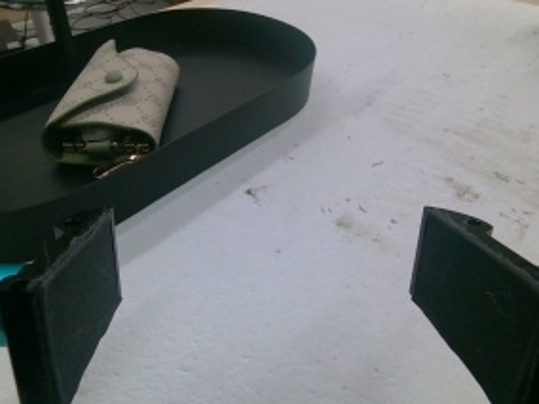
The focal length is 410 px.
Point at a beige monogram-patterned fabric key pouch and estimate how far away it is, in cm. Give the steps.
Pixel: (103, 131)
Edges: (64, 95), (162, 124)
Span in the image = √((162 - 64)² + (124 - 95)²) = 102 px
Actual span ≈ 5.7 cm
Distance = focal length · actual span / span in the image = 410 · 5.7 / 102 = 22.9 cm
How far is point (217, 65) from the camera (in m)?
0.333
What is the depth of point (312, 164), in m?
0.242
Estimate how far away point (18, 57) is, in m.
0.270
